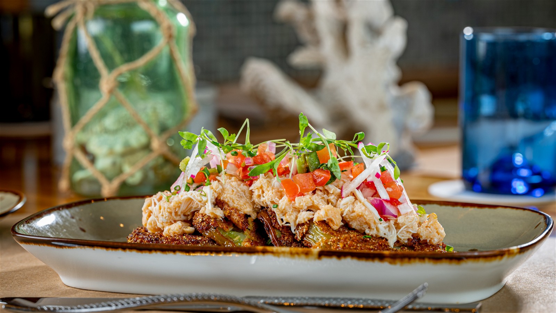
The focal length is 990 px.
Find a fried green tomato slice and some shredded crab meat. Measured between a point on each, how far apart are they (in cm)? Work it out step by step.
Fried green tomato slice: pixel (356, 240), depth ≈ 50.5 cm
Shredded crab meat: pixel (287, 209), depth ≈ 51.6 cm
Gap across the image ≈ 3.8 cm
Depth gap = 51.6 - 50.5 = 1.1 cm
Total distance = sqrt(gap across the image^2 + depth gap^2) = sqrt(3.8^2 + 1.1^2) = 4.0 cm
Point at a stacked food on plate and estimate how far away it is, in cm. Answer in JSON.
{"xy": [288, 196], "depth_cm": 51.9}
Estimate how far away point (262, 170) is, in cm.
53.0
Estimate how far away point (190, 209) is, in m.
0.53
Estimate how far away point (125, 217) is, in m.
0.60
